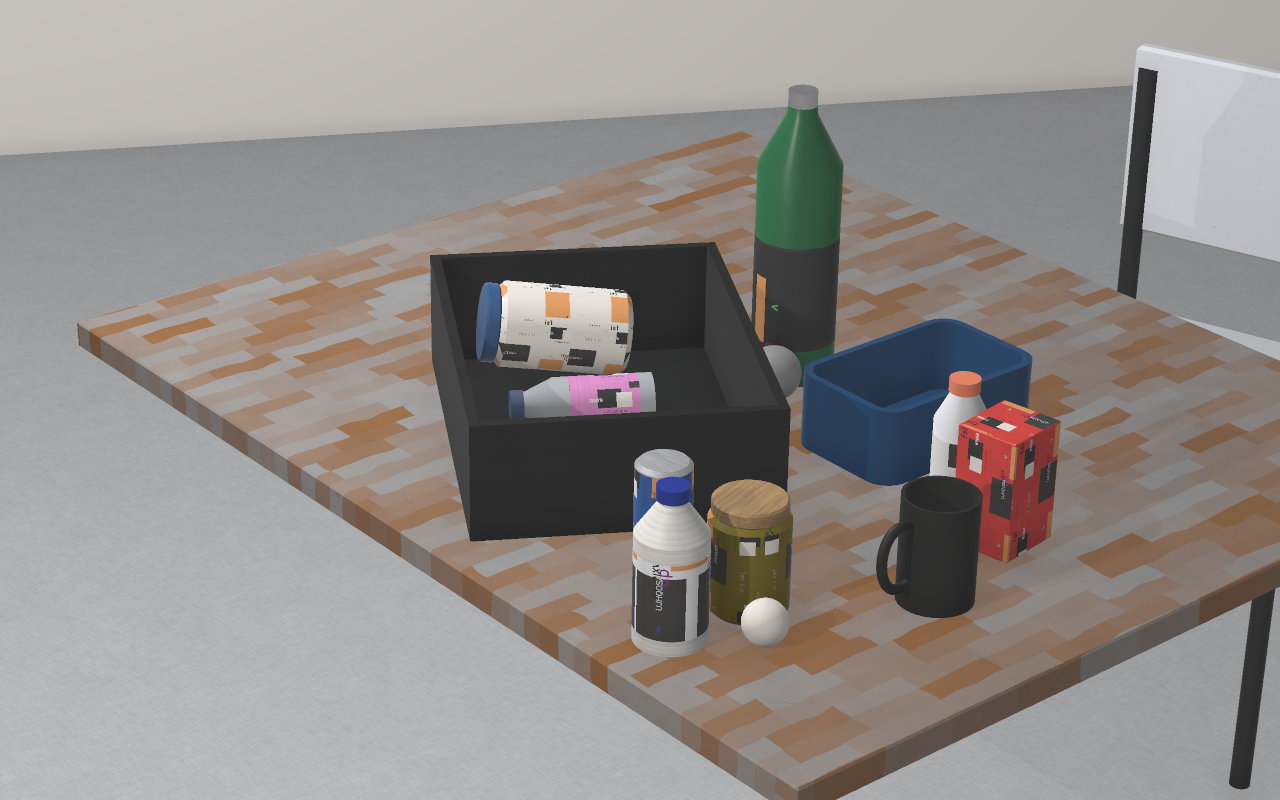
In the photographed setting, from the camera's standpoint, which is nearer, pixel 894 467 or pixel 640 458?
pixel 640 458

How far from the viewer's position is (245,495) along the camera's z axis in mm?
4562

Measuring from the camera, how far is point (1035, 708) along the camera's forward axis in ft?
13.233

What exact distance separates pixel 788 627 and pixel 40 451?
2.429 metres

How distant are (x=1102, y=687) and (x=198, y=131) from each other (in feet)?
8.510

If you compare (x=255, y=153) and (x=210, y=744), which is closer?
(x=210, y=744)

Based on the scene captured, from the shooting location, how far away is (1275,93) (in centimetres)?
389.3

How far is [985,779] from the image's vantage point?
3871 millimetres

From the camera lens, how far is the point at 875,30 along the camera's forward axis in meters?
6.153

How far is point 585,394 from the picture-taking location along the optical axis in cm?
287.7

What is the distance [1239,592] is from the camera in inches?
104.74

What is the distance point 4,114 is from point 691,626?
3.651m

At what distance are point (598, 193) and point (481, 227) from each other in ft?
0.574

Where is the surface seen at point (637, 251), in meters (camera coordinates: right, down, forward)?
(-0.003, -0.155, 3.022)

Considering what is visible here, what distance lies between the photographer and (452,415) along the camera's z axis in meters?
2.823

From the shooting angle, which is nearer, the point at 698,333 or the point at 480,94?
the point at 698,333

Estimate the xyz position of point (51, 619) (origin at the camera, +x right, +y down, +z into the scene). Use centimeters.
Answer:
(-85.6, 31.9, 420.9)

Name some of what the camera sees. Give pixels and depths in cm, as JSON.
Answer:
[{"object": "jar", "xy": [749, 546], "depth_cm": 252.5}, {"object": "mug", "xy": [934, 547], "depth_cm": 255.3}]
